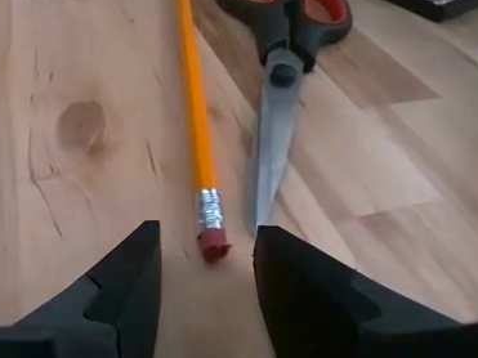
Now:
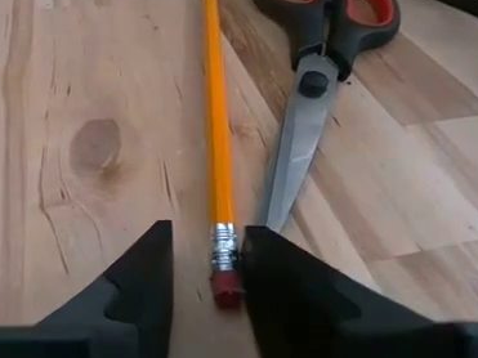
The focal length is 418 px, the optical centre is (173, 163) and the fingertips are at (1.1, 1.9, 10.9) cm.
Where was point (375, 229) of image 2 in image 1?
[340, 194]
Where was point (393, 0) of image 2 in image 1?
[345, 1]
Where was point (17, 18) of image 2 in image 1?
out of view
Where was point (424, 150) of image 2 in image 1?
[380, 128]
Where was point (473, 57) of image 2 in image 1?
[421, 51]
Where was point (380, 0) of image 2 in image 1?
[333, 1]
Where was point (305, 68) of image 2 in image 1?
[274, 61]
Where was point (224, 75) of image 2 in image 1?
[199, 64]
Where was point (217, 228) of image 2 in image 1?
[202, 193]
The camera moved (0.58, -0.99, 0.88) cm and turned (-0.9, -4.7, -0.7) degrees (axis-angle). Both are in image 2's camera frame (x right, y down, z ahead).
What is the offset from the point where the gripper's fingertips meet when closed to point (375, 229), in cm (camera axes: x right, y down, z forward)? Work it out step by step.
In image 1: (340, 194)
Lens distortion: small
Without the rotation = (340, 194) rotated by (0.9, 4.7, 0.7) degrees = (381, 191)
Parallax in y = 191 - 229 = -38 px
Pixels from centre = 191 - 163 = 28 px
Depth = (focal length * move down - pixels from centre * move ahead) / parallax = (418 * (-0.99) - 28 * 0.88) / (-38) = (-413.82 - 24.64) / (-38) = -438.46 / (-38) = 11.5 cm
Right of the camera = (x - centre x) * depth / focal length = (375 - 173) * 11.5 / 418 = 5.6 cm
Down from the camera = (y - centre y) * depth / focal length = (229 - 163) * 11.5 / 418 = 1.8 cm
Offset = (right, down, depth) - fingertips = (5.6, 1.8, 11.5) - (1.1, 1.9, 10.9) = (4.5, -0.1, 0.6) cm
Between the fingers? maybe
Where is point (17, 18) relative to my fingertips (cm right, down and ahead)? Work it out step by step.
In image 1: out of view, so can't triangulate
Estimated depth: about 20.0 cm
Right of the camera = (x - centre x) * depth / focal length = (17 - 173) * 20.0 / 418 = -7.5 cm
Down from the camera = (y - centre y) * depth / focal length = (18 - 163) * 20.0 / 418 = -6.9 cm
Offset = (right, down, depth) - fingertips = (-7.5, -6.9, 20.0) - (1.1, 1.9, 10.9) = (-8.6, -8.8, 9.1) cm
Between the fingers? no
